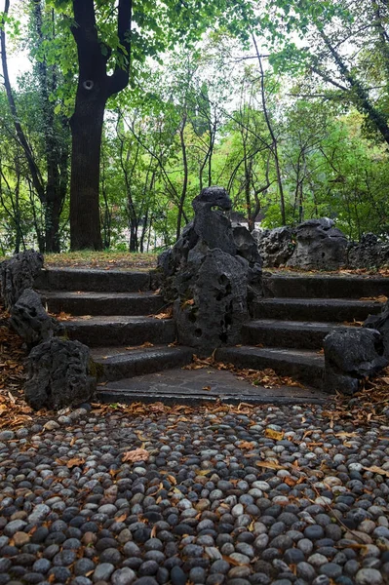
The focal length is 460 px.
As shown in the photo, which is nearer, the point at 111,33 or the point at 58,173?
the point at 111,33

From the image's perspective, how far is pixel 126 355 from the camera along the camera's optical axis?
151 inches

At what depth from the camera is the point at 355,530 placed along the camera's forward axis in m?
1.76

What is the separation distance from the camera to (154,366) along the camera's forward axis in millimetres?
3912

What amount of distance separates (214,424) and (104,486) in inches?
35.0

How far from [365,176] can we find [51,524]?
459 inches

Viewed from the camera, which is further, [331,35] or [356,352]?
[331,35]

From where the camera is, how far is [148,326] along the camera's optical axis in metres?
4.35

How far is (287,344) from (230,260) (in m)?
0.96

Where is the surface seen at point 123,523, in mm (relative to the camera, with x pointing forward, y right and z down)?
(1822, -283, 918)

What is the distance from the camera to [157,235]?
16406 mm

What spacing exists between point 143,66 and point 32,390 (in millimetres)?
10914

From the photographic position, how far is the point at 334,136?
14.3 m

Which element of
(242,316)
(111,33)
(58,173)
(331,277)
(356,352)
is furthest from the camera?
(58,173)

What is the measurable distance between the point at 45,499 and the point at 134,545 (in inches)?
20.8

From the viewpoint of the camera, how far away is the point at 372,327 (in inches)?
146

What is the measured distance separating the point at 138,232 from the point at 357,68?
39.8 ft

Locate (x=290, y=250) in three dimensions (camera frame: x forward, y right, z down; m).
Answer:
(8.07, 1.69, -0.75)

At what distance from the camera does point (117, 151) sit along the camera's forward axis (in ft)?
46.0

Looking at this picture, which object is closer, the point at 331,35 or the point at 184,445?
the point at 184,445

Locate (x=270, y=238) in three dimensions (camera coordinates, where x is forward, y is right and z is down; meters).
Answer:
(8.38, 1.39, -0.99)

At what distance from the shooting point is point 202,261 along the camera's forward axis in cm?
436

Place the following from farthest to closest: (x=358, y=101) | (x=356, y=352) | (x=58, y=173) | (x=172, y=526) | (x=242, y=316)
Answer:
(x=58, y=173) > (x=358, y=101) > (x=242, y=316) > (x=356, y=352) > (x=172, y=526)
